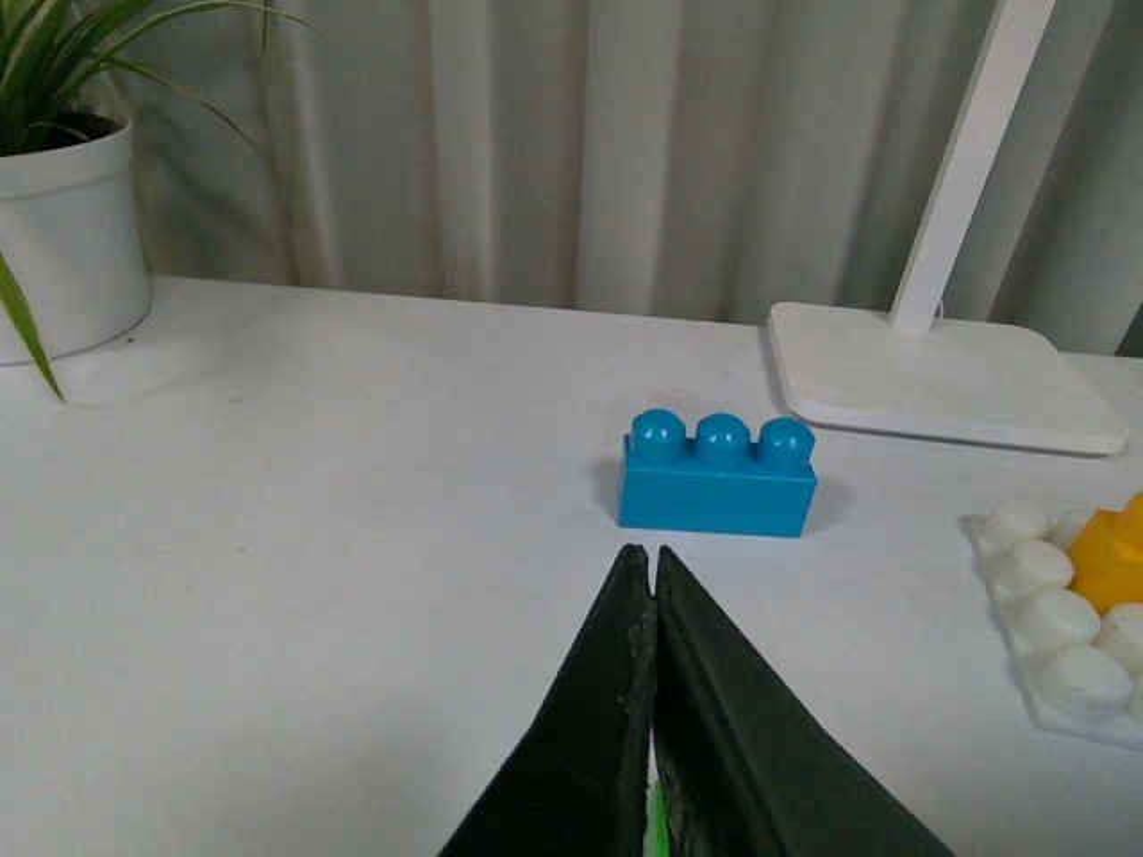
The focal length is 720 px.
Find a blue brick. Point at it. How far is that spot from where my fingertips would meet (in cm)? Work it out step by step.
Where the fingertips would meet: pixel (643, 568), depth ≈ 10.2 cm
Blue brick: pixel (718, 477), depth ≈ 35.0 cm
Forward = object depth - fingertip depth = 35.0 - 10.2 = 24.8 cm
Right of the fingertips ≈ 6.2 cm
Down from the fingertips ≈ 0.1 cm
Distance = √(forward² + right² + down²) = √(24.8² + 6.2² + 0.1²) = 25.6 cm
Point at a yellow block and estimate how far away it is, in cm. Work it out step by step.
Location: (1118, 550)
Edge pixels: (1104, 509), (1104, 615)
Size in pixels = 615 - 509 = 106 px
True size ≈ 4.7 cm
Distance = focal length × true size / size in pixels = 720 × 4.7 / 106 = 31.9 cm
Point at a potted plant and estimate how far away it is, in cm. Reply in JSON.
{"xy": [68, 199], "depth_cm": 44.2}
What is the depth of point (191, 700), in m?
0.28
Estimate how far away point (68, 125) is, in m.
0.51
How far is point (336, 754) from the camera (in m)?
0.26
